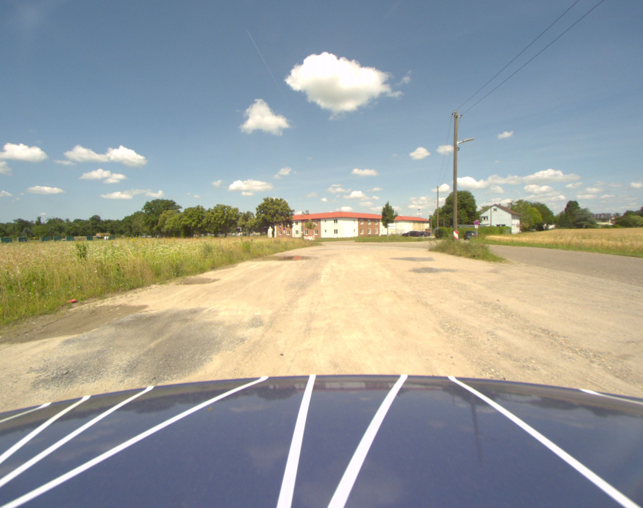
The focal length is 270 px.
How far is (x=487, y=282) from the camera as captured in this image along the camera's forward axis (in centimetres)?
827

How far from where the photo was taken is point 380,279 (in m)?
9.04

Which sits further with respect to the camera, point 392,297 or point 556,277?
point 556,277

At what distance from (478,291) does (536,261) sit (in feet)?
22.6

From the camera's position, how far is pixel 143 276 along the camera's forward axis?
334 inches

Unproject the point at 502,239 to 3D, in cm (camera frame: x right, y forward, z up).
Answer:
(1802, 2757, 153)

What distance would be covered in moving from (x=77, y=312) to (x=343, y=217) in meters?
67.3

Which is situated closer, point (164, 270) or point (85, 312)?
point (85, 312)

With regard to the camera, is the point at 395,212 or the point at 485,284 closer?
the point at 485,284

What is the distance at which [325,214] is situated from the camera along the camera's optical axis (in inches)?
3087

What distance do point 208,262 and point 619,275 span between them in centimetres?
1442

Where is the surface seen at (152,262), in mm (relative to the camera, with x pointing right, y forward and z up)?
(-6555, 10285, -307)

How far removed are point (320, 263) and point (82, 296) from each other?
9.74m

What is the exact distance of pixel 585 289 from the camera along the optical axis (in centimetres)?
712

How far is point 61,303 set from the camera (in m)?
6.00

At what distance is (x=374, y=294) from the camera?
7155 mm

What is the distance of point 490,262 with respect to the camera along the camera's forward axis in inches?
470

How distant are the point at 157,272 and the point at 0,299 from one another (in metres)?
3.98

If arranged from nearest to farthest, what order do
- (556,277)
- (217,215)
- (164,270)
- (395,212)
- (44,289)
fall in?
(44,289)
(556,277)
(164,270)
(395,212)
(217,215)

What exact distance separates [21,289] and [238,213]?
74379 millimetres

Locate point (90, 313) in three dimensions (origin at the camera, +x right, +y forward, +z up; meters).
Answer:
(-5.03, 5.78, -1.29)

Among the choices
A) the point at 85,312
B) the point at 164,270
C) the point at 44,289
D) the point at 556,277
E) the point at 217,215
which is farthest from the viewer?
the point at 217,215

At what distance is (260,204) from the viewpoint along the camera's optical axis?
58030mm
